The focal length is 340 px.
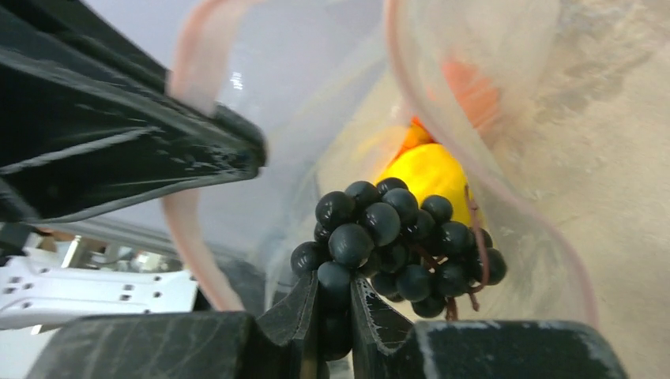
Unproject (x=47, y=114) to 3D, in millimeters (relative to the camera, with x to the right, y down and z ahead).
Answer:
(-92, -25, 106)

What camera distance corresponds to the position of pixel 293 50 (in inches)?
19.38

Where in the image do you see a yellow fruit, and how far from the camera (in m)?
(430, 174), 0.250 m

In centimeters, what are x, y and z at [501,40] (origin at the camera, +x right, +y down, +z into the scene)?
(15.2, -14.6, 32.3)

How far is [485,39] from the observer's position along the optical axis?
34.0 cm

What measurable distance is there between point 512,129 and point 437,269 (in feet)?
0.588

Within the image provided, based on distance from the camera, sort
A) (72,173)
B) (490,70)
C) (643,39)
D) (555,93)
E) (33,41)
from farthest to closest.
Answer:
(490,70) → (555,93) → (643,39) → (72,173) → (33,41)

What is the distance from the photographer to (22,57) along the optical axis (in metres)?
0.091

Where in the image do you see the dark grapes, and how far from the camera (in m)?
[395,245], 0.151 m

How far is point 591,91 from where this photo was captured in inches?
9.26

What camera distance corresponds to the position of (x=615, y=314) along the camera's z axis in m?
0.184

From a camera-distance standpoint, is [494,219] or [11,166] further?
[494,219]

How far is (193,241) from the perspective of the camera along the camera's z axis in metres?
0.148

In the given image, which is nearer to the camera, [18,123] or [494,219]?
[18,123]

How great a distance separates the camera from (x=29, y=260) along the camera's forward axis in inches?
13.67

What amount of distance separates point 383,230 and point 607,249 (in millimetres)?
149

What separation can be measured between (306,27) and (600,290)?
0.446m

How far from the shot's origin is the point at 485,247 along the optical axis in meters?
0.158

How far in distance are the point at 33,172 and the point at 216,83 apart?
0.228 ft
